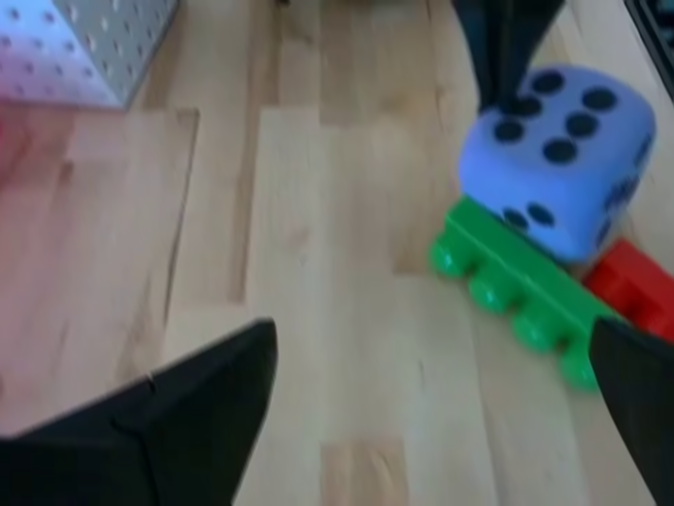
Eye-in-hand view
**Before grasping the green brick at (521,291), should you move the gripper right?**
yes

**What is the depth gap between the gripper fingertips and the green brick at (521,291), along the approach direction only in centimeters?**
13.7 cm

